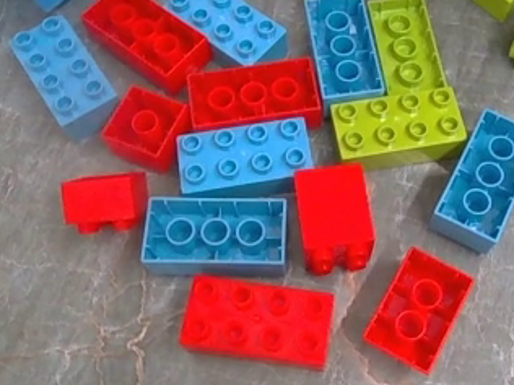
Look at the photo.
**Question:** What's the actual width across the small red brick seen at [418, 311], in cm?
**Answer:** Around 3.2 centimetres.

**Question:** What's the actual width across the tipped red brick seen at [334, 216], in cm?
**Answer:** Around 3.2 centimetres.

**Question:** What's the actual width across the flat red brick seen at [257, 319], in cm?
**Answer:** Around 3.3 centimetres.

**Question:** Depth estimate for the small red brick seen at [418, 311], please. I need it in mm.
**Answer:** Around 281 millimetres.

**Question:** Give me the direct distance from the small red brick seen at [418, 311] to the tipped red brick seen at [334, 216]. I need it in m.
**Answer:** Around 0.056 metres.

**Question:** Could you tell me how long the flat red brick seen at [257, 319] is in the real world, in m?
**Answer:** Around 0.065 metres.

